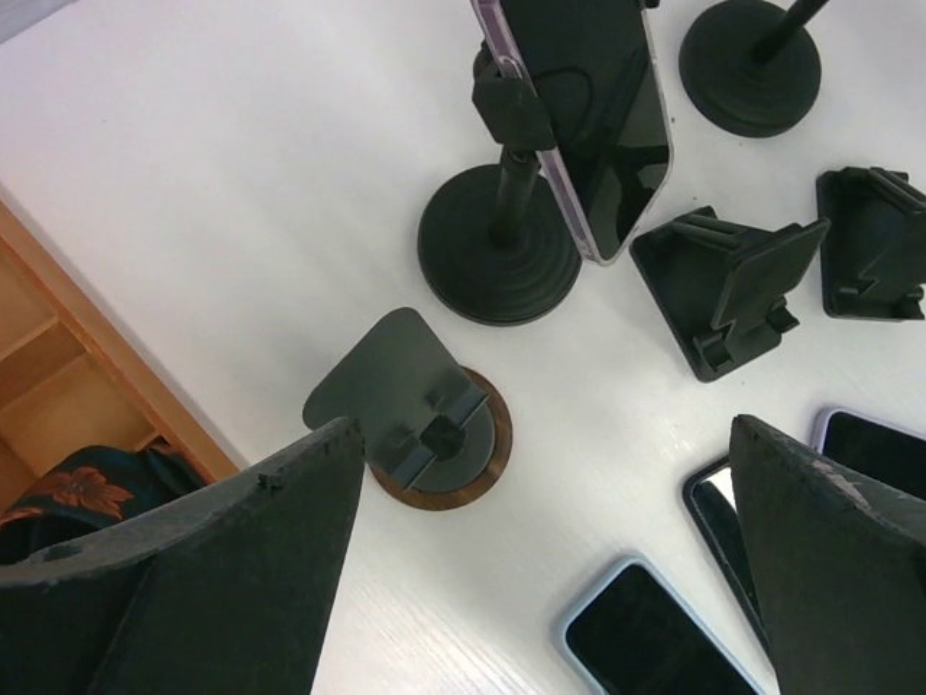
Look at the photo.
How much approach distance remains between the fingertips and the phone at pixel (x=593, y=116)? 14.4 cm
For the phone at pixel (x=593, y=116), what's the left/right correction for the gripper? 1.9 cm to the right
